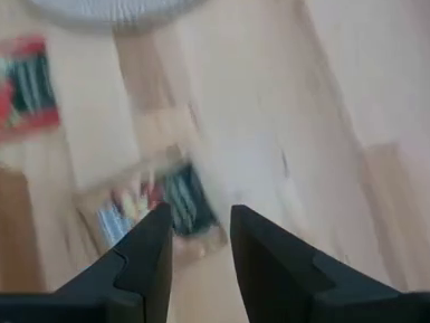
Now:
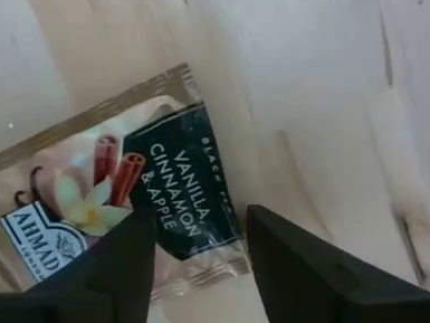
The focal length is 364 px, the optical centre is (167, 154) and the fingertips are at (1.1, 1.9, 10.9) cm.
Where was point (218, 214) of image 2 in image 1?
[201, 217]
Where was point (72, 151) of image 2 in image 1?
[131, 180]
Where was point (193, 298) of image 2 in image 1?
[189, 275]
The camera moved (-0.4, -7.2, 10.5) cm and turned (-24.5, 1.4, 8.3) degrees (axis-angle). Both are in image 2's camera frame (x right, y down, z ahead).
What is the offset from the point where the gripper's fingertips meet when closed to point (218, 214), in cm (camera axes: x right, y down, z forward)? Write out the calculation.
In image 1: (201, 217)
Lens distortion: small
Without the rotation = (201, 217) rotated by (24.5, -1.4, -8.3) degrees = (190, 54)
Disparity in y = 54 - 214 = -160 px
Pixels from centre = 54 - 154 = -100 px
Depth = (focal length * move down - pixels from centre * move ahead) / disparity = (364 * (-7.2) - (-100) * 10.5) / (-160) = (-2620.8 - (-1050)) / (-160) = -1570.8 / (-160) = 9.8 cm
Right of the camera = (x - centre x) * depth / focal length = (218 - 167) * 9.8 / 364 = 1.4 cm
Down from the camera = (y - centre y) * depth / focal length = (214 - 154) * 9.8 / 364 = 1.6 cm
Offset = (right, down, depth) - fingertips = (1.4, 1.6, 9.8) - (1.1, 1.9, 10.9) = (0.3, -0.3, -1.1) cm
If I closed now, would that point be between the fingertips? yes
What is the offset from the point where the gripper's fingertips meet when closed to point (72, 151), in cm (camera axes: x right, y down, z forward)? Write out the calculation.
In image 1: (131, 180)
Lens distortion: small
Without the rotation = (131, 180) rotated by (24.5, -1.4, -8.3) degrees = (112, 25)
Disparity in y = 25 - 151 = -126 px
Pixels from centre = 25 - 154 = -129 px
Depth = (focal length * move down - pixels from centre * move ahead) / disparity = (364 * (-7.2) - (-129) * 10.5) / (-126) = (-2620.8 - (-1354.5)) / (-126) = -1266.3 / (-126) = 10.0 cm
Right of the camera = (x - centre x) * depth / focal length = (72 - 167) * 10.0 / 364 = -2.6 cm
Down from the camera = (y - centre y) * depth / focal length = (151 - 154) * 10.0 / 364 = -0.1 cm
Offset = (right, down, depth) - fingertips = (-2.6, -0.1, 10.0) - (1.1, 1.9, 10.9) = (-3.7, -2.0, -0.9) cm
If I closed now, would that point be between the fingertips? no
